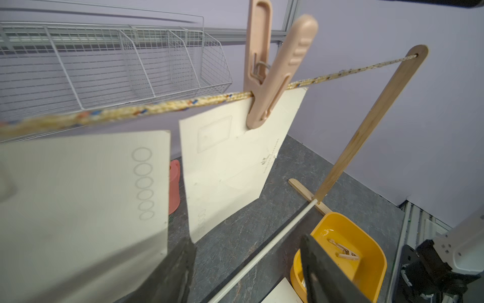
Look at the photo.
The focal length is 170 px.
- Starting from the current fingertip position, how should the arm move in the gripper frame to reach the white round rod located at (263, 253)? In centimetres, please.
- right 4.8 centimetres, then down 32.7 centimetres, then forward 21.2 centimetres
